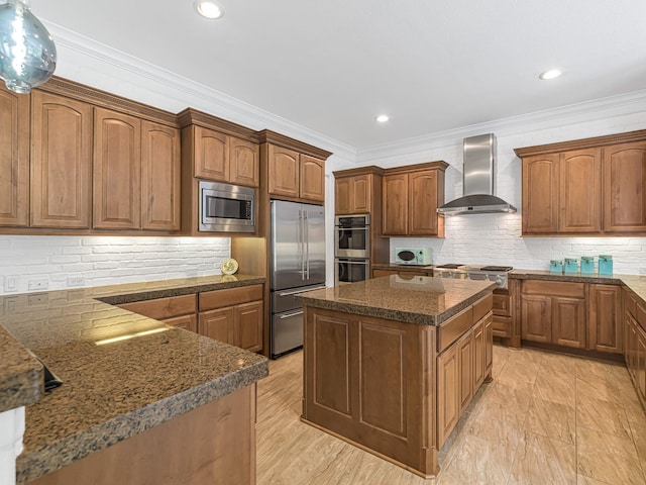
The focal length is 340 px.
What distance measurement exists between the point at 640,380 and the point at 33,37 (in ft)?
13.3

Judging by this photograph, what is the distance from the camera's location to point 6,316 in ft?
5.64

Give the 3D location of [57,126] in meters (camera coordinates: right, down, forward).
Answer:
(-1.98, -0.86, 2.52)

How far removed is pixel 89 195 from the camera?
2.70 meters

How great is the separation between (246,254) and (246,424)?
2990 mm

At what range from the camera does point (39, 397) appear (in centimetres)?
53

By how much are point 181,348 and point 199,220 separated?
2.33 metres

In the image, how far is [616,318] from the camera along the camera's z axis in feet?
11.4

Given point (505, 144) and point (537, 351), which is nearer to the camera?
point (537, 351)

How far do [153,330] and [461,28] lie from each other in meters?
2.96

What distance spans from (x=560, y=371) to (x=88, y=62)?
17.1ft

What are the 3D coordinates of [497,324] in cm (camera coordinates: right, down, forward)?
(212, 100, 412)

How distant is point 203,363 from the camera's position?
100 cm

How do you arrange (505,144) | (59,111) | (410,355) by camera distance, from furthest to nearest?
(505,144) > (59,111) > (410,355)

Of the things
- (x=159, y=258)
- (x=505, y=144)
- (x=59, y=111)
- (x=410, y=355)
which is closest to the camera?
(x=410, y=355)

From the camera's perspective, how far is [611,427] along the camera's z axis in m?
2.34

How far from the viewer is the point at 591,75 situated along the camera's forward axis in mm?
3352

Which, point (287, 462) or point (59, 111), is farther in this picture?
point (59, 111)

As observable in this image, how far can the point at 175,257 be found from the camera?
3.54 m

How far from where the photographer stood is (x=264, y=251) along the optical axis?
371 cm

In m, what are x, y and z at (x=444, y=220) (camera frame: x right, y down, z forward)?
(1.86, -0.33, 5.17)

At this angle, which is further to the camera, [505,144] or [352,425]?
[505,144]

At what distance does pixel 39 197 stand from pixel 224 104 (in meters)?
2.14
